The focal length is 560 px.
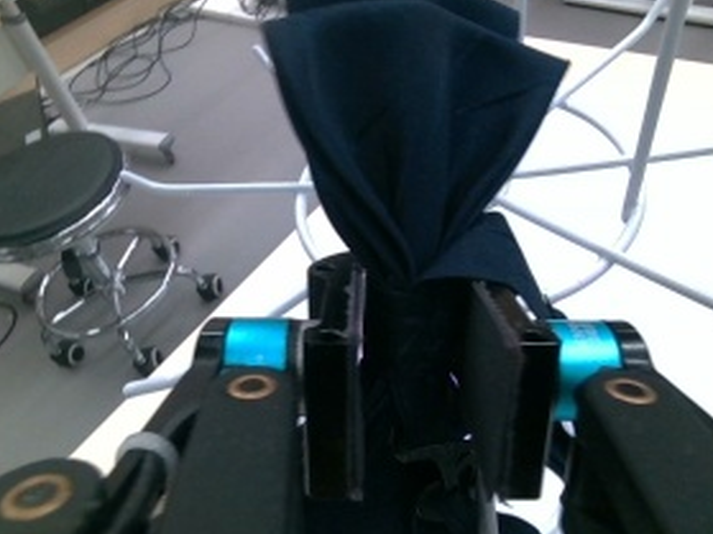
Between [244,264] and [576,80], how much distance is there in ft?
3.207

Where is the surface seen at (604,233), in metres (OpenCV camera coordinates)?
(0.182, -0.024, 0.409)

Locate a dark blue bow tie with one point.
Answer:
[412, 134]

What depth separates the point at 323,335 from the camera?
3.14 inches

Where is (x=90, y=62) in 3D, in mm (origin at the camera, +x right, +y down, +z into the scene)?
(-1106, -851, 2297)

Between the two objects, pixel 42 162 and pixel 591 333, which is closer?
pixel 591 333

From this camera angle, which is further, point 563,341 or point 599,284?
point 599,284

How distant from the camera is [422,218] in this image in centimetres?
9.5

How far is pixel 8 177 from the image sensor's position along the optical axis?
3.328 feet

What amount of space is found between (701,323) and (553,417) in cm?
33.0

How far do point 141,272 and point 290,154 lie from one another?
561 mm

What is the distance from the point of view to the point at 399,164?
3.69 inches

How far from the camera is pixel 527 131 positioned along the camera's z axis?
9.8 centimetres

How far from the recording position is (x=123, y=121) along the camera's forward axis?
6.328ft

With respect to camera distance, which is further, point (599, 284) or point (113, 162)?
point (113, 162)

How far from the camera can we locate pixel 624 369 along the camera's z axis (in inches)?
2.99

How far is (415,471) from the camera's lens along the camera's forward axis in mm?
94

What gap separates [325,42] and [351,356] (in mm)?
51
